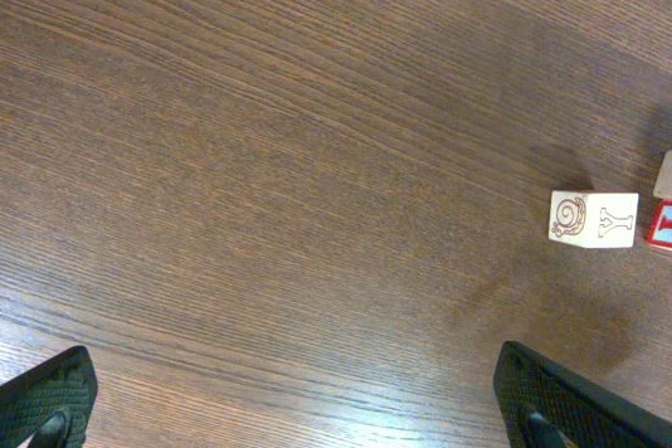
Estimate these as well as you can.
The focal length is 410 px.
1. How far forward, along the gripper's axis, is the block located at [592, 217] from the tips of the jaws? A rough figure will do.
Still 0.13 meters.
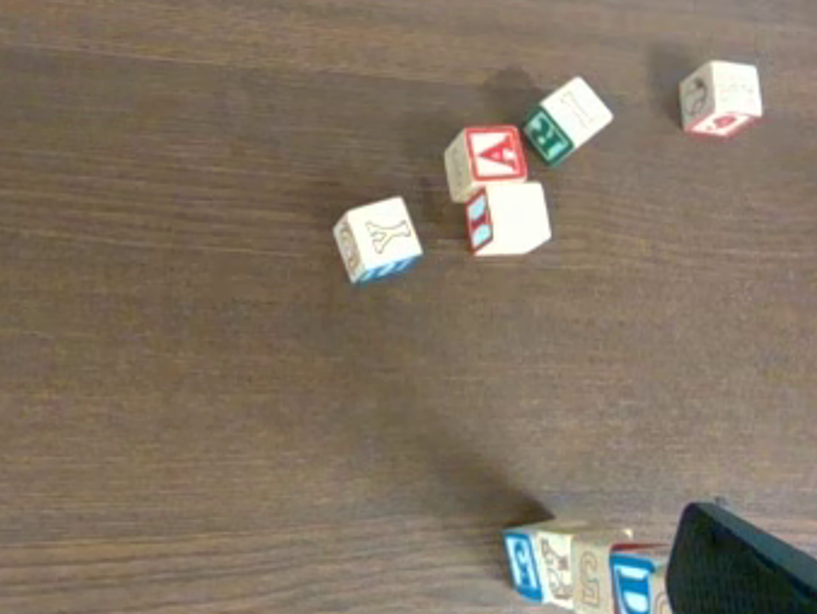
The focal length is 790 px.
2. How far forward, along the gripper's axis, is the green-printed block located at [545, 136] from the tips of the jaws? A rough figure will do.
Still 0.34 meters.
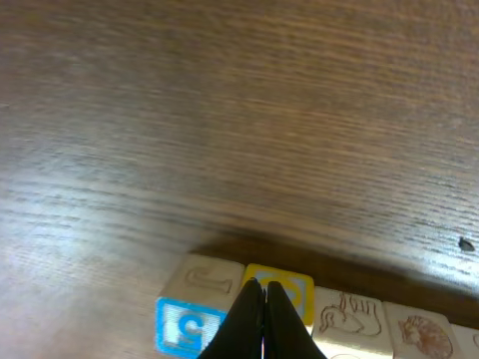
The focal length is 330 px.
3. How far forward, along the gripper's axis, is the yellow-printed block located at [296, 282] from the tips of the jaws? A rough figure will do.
Still 0.03 meters.
